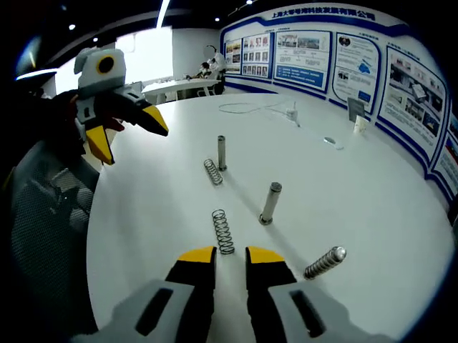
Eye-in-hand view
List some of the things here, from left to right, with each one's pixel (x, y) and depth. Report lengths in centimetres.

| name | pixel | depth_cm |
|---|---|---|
| white desk | [158, 88] | 167.2 |
| metal coil spring | [215, 176] | 22.6 |
| silver metal pin | [221, 139] | 21.2 |
| metal coil spring | [224, 237] | 15.7 |
| silver metal pin | [265, 217] | 16.5 |
| white cable | [328, 140] | 37.6 |
| metal coil spring | [333, 258] | 8.4 |

